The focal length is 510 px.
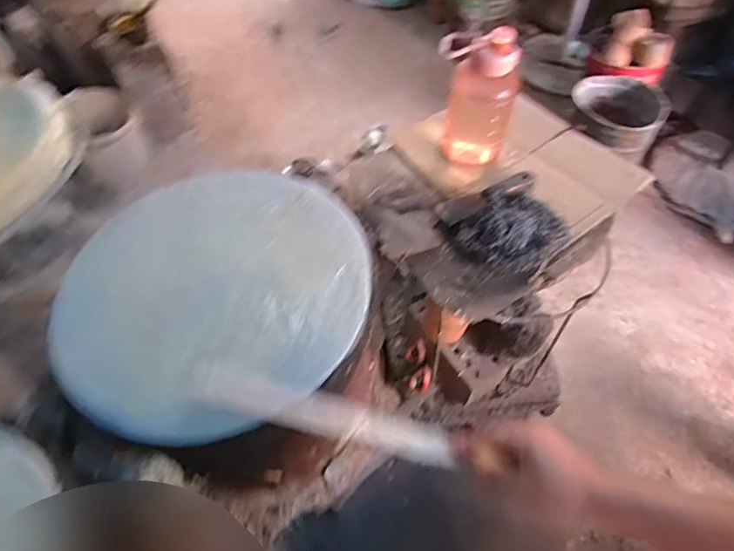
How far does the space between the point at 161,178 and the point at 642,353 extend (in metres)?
1.697

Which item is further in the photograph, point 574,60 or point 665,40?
point 574,60

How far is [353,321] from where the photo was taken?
606 millimetres

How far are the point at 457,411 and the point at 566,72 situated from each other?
184.0 centimetres

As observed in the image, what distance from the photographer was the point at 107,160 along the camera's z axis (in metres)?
1.749

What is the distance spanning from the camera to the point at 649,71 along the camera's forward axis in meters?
1.730

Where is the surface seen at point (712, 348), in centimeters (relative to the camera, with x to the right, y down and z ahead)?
(105.6, 22.4, 146.7)

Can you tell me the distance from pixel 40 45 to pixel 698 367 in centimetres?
269.1

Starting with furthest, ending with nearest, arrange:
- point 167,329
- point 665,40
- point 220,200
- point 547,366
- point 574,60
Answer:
point 574,60 → point 665,40 → point 547,366 → point 220,200 → point 167,329

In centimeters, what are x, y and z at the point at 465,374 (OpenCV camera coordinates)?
(20.7, 20.7, 105.4)

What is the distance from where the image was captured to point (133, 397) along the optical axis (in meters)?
0.572

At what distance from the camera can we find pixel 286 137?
2054mm

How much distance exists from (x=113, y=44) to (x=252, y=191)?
152.5 centimetres

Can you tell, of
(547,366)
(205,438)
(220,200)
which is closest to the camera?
(205,438)

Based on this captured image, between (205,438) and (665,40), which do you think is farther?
(665,40)

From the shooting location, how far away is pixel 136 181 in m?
1.786

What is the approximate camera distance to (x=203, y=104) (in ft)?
7.259

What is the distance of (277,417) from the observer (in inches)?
21.39

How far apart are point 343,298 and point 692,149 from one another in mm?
1840

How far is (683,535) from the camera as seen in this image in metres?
0.387

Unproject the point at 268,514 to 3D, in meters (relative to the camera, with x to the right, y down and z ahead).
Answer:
(-0.163, 0.403, 0.890)

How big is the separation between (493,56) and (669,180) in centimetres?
137.8

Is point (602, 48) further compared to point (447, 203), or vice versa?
point (602, 48)
